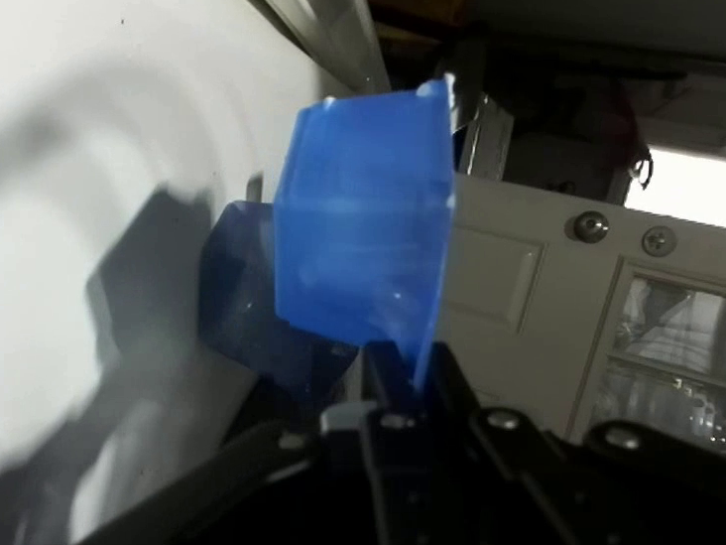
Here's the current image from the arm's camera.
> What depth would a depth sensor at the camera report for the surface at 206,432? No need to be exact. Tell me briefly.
Maybe 39 cm.
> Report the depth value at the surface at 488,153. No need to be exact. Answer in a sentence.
I'd estimate 273 cm.
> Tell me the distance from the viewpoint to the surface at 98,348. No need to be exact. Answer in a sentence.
It's roughly 27 cm from the lens.
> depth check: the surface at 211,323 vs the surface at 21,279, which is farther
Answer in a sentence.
The surface at 211,323 is more distant.
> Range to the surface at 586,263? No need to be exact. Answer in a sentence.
It's 165 cm away.
